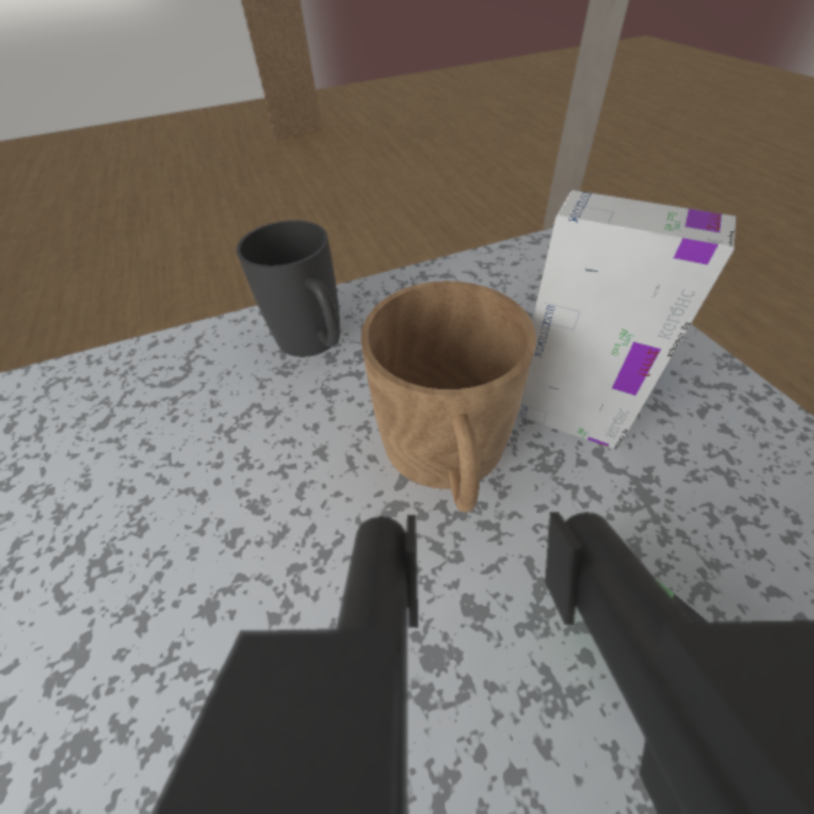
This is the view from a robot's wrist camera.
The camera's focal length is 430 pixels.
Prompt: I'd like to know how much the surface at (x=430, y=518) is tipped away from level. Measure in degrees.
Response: 0°

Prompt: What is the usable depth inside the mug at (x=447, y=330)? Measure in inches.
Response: 4 in

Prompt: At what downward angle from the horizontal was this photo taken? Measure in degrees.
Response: 50°

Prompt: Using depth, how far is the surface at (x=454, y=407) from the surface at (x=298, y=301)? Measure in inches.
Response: 7 in

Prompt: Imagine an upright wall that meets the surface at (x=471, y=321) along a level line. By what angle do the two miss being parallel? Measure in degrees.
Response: 1°

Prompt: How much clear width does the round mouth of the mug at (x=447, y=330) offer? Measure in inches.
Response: 4 in

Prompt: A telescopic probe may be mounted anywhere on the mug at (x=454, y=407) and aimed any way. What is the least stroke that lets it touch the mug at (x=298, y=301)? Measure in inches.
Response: 2 in

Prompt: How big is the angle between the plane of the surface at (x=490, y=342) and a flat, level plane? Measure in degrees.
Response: 89°

